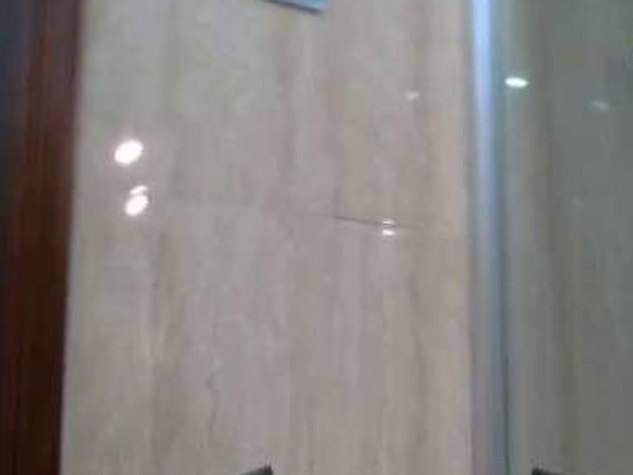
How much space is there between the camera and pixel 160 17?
2.201 ft

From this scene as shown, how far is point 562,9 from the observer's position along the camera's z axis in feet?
2.315

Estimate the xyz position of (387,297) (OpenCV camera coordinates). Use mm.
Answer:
(94, 59, 697)

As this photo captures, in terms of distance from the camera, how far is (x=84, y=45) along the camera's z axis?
2.096 feet

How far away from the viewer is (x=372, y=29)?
2.475ft

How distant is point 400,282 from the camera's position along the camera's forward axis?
0.706m

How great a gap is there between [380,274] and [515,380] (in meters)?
0.208

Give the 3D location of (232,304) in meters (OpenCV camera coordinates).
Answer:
(-0.095, 0.059, 0.640)

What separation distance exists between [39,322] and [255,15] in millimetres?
365

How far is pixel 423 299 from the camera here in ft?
2.337

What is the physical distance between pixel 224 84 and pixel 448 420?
1.405ft

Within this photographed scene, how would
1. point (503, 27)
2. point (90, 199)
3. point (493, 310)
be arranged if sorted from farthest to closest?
1. point (503, 27)
2. point (493, 310)
3. point (90, 199)

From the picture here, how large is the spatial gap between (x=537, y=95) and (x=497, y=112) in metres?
0.056

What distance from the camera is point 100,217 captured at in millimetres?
617

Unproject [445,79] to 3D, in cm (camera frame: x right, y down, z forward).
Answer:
(18.8, -17.0, 77.9)

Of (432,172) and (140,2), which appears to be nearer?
(140,2)

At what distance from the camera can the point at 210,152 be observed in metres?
0.662

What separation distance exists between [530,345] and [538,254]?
0.093 meters

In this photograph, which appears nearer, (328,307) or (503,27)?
(328,307)

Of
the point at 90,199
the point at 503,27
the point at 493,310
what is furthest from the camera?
the point at 503,27

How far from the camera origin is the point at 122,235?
0.620m

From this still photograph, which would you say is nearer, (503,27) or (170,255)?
(170,255)

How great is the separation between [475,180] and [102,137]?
471mm
